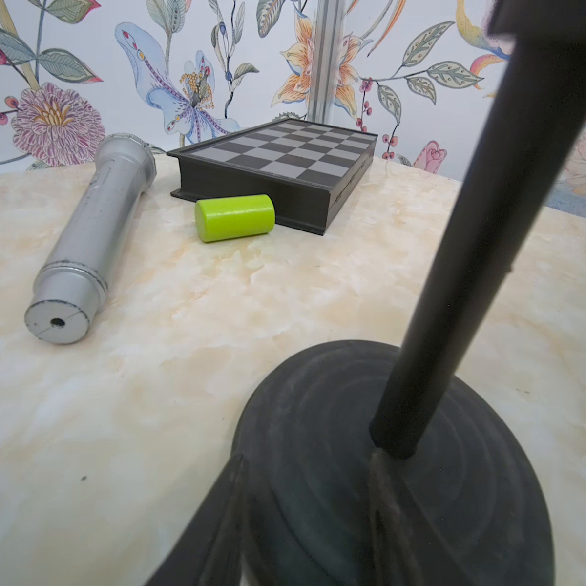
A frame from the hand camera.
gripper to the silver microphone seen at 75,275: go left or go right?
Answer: I'd say left.
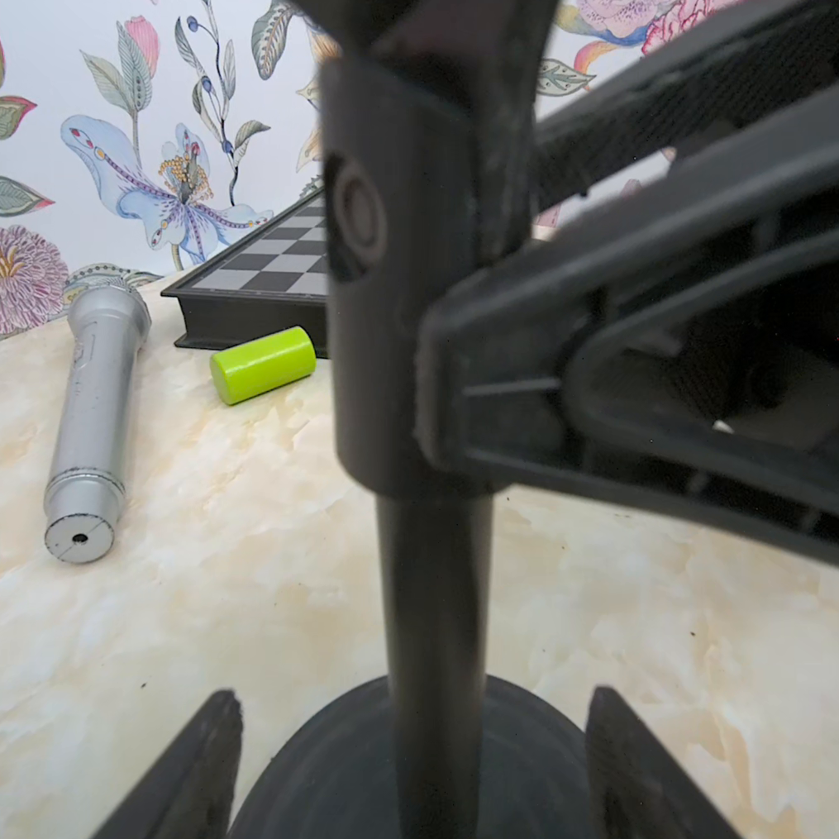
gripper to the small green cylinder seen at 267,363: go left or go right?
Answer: I'd say left.
